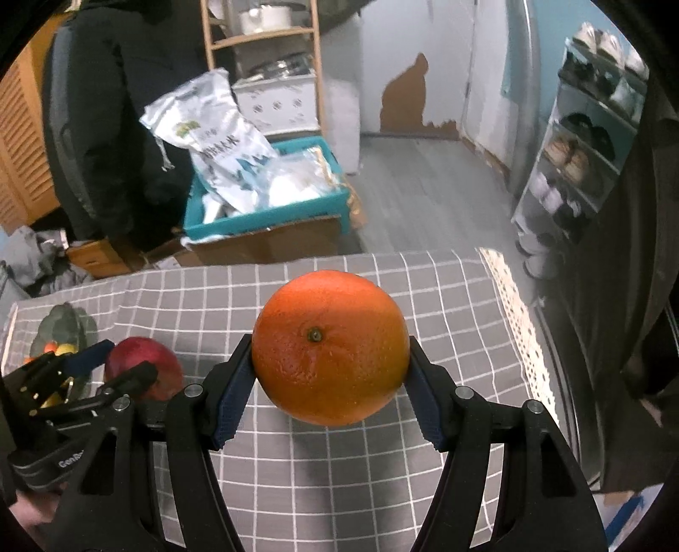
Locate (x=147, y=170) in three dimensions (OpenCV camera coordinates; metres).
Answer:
(-0.481, -0.276, 0.529)

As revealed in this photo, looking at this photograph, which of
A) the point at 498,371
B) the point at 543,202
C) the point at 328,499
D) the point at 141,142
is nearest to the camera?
the point at 328,499

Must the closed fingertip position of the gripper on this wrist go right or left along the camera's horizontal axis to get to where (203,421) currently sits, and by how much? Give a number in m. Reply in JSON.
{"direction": "left", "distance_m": 0.040}

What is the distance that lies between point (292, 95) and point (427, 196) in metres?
0.746

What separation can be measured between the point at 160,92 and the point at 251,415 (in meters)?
0.669

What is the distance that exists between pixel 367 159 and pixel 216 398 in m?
1.397

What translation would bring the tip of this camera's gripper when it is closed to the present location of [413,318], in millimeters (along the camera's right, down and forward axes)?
(108, 20, 193)

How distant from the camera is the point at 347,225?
583 mm

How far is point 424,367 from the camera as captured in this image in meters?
0.089

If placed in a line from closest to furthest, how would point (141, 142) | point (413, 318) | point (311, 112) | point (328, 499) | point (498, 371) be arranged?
point (328, 499) → point (498, 371) → point (413, 318) → point (141, 142) → point (311, 112)

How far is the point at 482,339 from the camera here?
28.3 centimetres

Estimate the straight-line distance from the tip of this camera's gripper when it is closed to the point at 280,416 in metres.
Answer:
0.190

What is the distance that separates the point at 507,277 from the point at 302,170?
0.430 m

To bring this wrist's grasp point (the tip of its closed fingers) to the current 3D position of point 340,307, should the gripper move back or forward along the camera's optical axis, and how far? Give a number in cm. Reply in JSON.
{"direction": "back", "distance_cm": 3.6}

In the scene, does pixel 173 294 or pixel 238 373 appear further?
pixel 173 294

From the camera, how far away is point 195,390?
0.238 ft

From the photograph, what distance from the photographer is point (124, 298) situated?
0.334 m

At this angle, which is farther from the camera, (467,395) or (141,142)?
(141,142)

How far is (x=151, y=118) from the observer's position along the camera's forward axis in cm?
36.4

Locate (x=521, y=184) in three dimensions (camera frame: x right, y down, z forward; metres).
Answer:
(0.982, -0.462, 1.010)

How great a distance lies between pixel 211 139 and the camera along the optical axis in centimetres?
47.4

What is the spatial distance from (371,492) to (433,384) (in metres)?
0.223

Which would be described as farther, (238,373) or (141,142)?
(141,142)

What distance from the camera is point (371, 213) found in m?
1.008

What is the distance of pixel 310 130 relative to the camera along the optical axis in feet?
2.162

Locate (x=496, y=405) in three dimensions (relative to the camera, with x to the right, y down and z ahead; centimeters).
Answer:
(5.7, 4.4, 6.7)

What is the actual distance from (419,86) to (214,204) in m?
1.413
